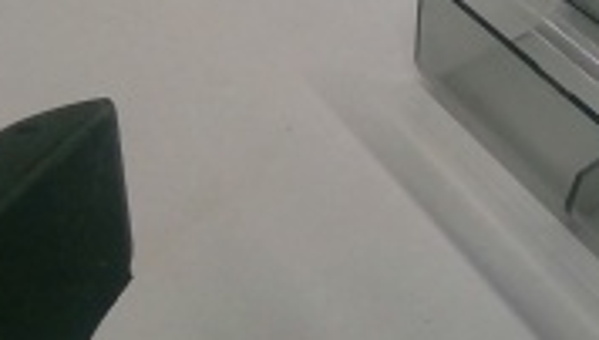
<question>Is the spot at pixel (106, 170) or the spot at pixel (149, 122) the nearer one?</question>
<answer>spot at pixel (106, 170)</answer>
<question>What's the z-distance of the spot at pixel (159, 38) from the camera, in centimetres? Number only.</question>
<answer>22.6</answer>
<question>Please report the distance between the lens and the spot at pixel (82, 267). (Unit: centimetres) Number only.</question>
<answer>8.3</answer>
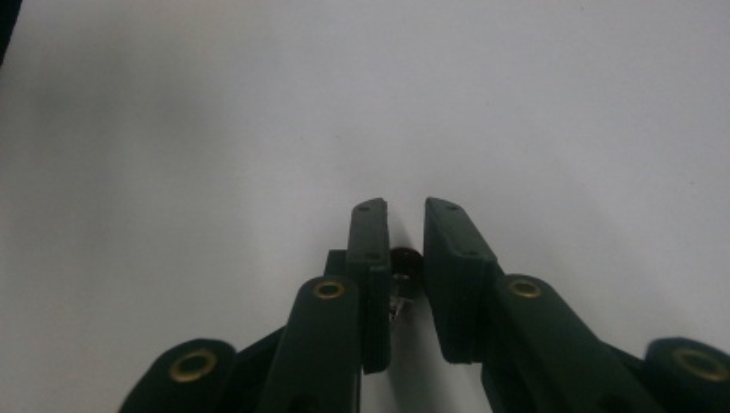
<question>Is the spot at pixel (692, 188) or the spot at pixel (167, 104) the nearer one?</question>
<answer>spot at pixel (692, 188)</answer>
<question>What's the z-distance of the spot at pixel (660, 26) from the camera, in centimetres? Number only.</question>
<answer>17.0</answer>
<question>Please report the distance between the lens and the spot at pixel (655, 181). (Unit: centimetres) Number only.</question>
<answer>12.7</answer>
